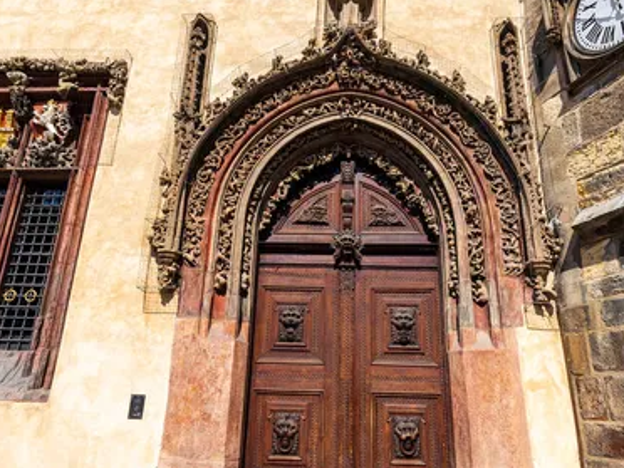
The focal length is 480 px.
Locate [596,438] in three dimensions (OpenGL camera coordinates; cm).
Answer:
(244, -175, -407)

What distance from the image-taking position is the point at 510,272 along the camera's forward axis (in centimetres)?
476

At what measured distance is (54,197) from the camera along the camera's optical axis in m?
5.78

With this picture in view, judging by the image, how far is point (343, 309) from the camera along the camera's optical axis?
16.9ft

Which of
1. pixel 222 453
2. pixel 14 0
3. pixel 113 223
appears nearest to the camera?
pixel 222 453

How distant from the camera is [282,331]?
5.10m

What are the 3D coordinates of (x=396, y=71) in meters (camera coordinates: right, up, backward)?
(0.97, 1.86, -5.49)

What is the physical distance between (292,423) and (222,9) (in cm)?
503

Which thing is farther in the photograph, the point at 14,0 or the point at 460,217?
the point at 14,0

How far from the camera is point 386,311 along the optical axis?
517 cm

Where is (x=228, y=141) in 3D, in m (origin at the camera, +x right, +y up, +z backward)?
(-0.91, 1.02, -5.32)

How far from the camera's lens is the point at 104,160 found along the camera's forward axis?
5.42 metres

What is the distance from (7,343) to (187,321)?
214cm

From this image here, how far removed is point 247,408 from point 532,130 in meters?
4.26

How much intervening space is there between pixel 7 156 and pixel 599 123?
648 centimetres

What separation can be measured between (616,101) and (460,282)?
2153 millimetres

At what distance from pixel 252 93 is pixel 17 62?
2.95 metres

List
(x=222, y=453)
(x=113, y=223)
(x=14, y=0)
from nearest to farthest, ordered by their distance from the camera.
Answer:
(x=222, y=453) → (x=113, y=223) → (x=14, y=0)

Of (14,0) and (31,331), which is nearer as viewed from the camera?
(31,331)

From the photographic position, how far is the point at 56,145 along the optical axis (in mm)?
5719

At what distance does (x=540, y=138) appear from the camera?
5.13 meters

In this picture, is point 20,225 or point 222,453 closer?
point 222,453

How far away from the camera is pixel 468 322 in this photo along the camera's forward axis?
4706 mm
